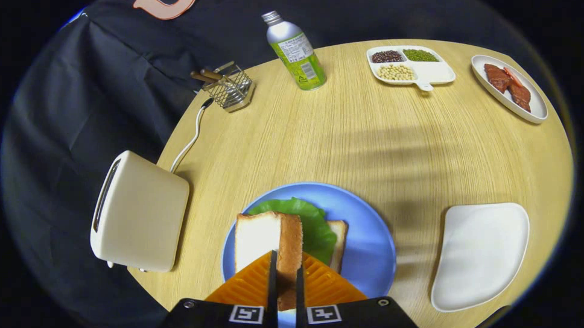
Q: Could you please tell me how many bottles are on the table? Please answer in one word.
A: One
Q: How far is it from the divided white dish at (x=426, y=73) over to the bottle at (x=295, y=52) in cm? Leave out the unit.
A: 23.3
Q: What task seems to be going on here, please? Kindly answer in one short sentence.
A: A gripper seems to be assembling a sandwich.
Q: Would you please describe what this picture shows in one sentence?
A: A gripper holds a slice of bread over a blue plate with lettuce and bread, on a wooden table that also has a white toaster, a green and silver bottle, a wire basket and several white dishes.
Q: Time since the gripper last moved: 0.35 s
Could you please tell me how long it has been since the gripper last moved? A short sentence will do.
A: It has been 0.35 s since the gripper last moved.
